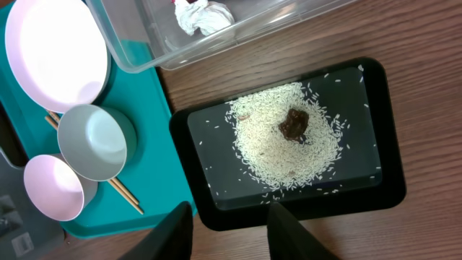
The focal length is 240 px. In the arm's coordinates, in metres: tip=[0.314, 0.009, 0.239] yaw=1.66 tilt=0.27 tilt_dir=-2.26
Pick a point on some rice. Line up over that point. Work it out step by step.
Rice: at (284, 144)
Spot straight below the gripper: (264, 113)
Error right in the image ≈ 0.030 m
Error up in the image ≈ -0.043 m
Image right, in the arm's axes = (cos(yaw), sin(yaw)) = (cos(1.66), sin(1.66)) = (-0.089, 0.996)
Image up, in the arm's axes = (-sin(yaw), cos(yaw)) = (-0.996, -0.089)
Move = error right × image right + error up × image up = 0.030 × (-0.089, 0.996) + (-0.043) × (-0.996, -0.089) = (0.040, 0.034) m
New position = tip + move = (0.314, 0.009) + (0.040, 0.034) = (0.354, 0.043) m
Length of the move = √(0.040² + 0.034²) = 0.052 m
Lined up already (within 0.02 m)? 0.052 ≥ 0.02, so no
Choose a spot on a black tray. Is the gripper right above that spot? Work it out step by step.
Black tray: at (390, 195)
Spot straight below the gripper: (264, 113)
Error right in the image ≈ 0.165 m
Error up in the image ≈ -0.094 m
Image right, in the arm's axes = (cos(yaw), sin(yaw)) = (cos(1.66), sin(1.66)) = (-0.089, 0.996)
Image up, in the arm's axes = (-sin(yaw), cos(yaw)) = (-0.996, -0.089)
Move = error right × image right + error up × image up = 0.165 × (-0.089, 0.996) + (-0.094) × (-0.996, -0.089) = (0.079, 0.173) m
New position = tip + move = (0.314, 0.009) + (0.079, 0.173) = (0.393, 0.182) m
Length of the move = √(0.079² + 0.173²) = 0.190 m
Lined up (within 0.02 m)? 0.190 ≥ 0.02, so no
